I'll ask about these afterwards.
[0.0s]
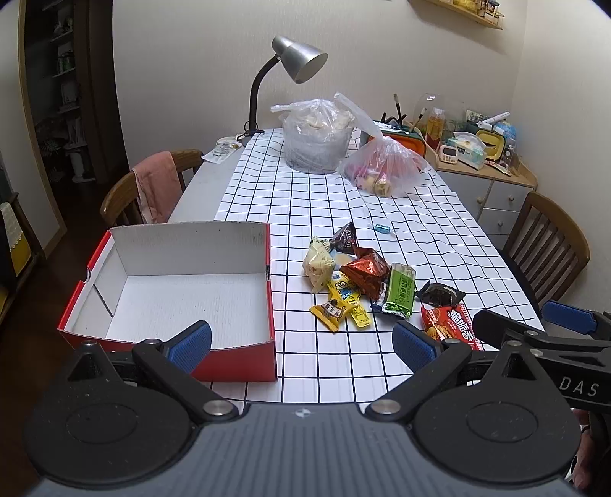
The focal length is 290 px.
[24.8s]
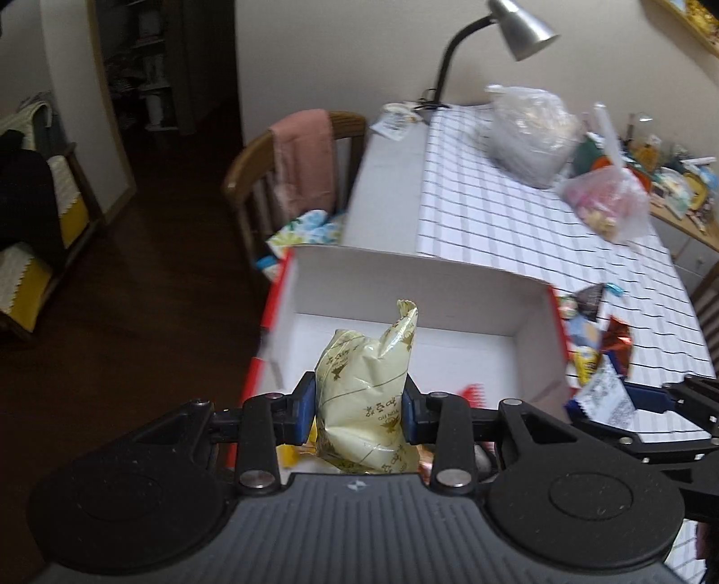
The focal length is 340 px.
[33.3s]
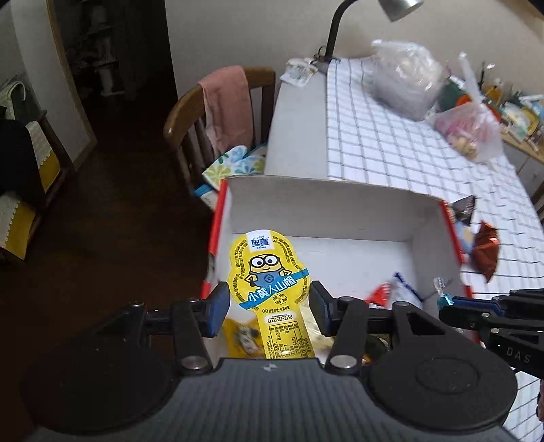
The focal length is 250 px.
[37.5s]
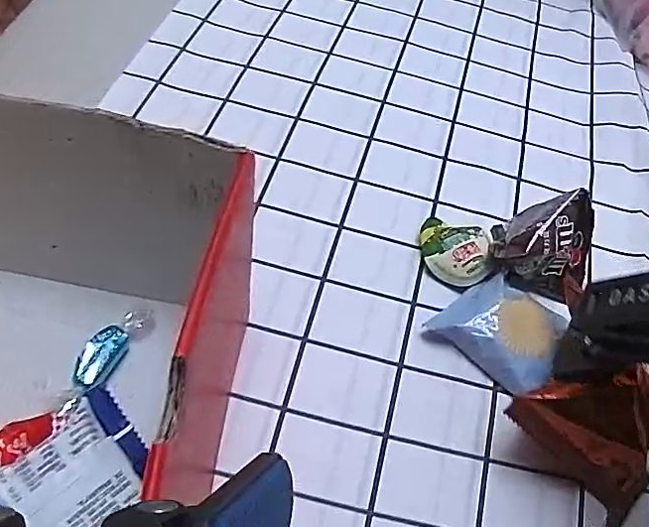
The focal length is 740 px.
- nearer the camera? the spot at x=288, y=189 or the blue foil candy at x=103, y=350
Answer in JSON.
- {"estimate": "blue foil candy at x=103, y=350"}
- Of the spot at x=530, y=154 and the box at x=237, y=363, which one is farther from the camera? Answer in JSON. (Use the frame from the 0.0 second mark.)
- {"estimate": "spot at x=530, y=154"}
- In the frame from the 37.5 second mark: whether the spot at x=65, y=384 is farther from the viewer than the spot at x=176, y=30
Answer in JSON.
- {"estimate": false}
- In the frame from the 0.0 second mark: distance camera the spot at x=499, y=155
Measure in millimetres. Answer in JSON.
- {"estimate_mm": 1021}
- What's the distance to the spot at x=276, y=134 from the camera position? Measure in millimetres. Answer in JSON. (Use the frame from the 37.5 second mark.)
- {"estimate_mm": 446}
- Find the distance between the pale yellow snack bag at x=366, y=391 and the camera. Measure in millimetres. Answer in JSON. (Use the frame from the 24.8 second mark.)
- {"estimate_mm": 121}
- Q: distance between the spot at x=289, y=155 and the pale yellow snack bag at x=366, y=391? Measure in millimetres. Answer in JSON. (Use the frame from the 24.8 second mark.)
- {"estimate_mm": 672}
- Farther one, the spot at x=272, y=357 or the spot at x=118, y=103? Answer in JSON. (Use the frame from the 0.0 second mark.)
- {"estimate": "spot at x=118, y=103"}
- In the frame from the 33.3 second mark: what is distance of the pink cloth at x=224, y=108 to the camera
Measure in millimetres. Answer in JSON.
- {"estimate_mm": 647}
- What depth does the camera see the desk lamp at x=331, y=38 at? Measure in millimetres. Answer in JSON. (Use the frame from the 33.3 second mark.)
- {"estimate_mm": 641}
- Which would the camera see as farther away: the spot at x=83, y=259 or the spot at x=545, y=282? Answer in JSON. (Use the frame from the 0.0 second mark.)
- {"estimate": "spot at x=83, y=259"}
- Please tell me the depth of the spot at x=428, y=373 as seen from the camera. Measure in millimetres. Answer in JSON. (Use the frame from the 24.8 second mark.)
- {"estimate_mm": 363}
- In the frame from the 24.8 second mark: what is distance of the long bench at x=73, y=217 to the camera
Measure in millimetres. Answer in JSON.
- {"estimate_mm": 1139}
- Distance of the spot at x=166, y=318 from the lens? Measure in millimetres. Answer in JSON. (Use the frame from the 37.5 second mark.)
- {"estimate_mm": 353}
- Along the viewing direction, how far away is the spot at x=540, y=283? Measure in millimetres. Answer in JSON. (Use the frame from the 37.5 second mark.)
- {"estimate_mm": 373}
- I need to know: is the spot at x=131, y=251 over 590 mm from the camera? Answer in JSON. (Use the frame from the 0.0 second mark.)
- {"estimate": false}
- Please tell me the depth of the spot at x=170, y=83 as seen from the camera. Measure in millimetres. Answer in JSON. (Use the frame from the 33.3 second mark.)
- {"estimate_mm": 2170}
